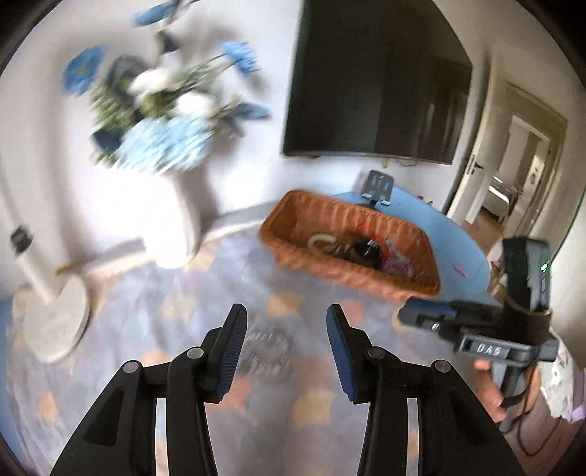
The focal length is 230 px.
Question: What's the camera's distance to point column 130, row 155? Answer in mm.
Answer: 180 mm.

Question: Is point column 322, row 328 more in the foreground than point column 462, row 214? (yes/no)
Answer: Yes.

Question: Okay, how far behind point column 266, row 372 does point column 373, row 318 sit? Answer in mm.
Answer: 78 mm.

Question: Say whether point column 100, row 292 is located less than 500 mm from the camera that shot this. (yes/no)
Answer: Yes.

Question: Say whether point column 275, row 322 is located less than 470 mm from the camera that shot this. (yes/no)
Answer: Yes.

Question: How far apart are point column 462, row 214 and point column 130, row 155 in real space, point to point? Answer in mm.
Answer: 2412 mm.

